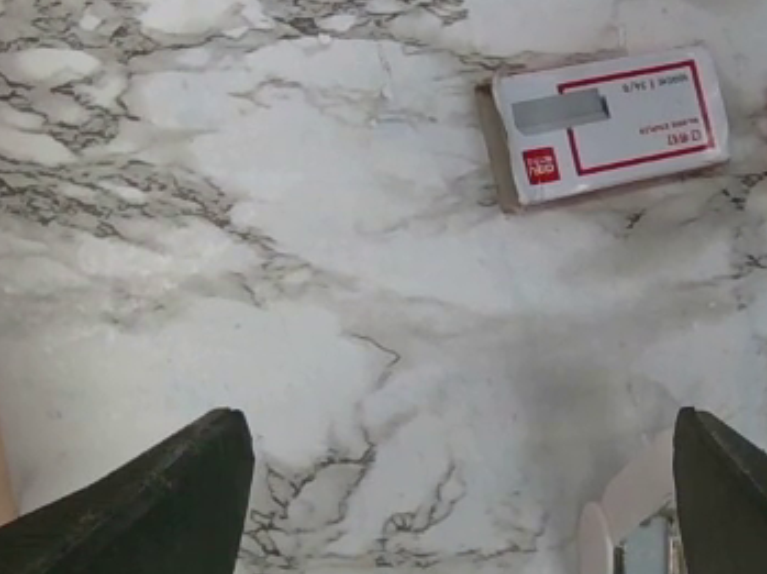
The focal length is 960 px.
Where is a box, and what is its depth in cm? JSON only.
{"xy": [603, 124], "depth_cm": 27.4}
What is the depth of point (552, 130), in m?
0.271
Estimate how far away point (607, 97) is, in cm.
27.5
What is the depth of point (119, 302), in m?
0.259
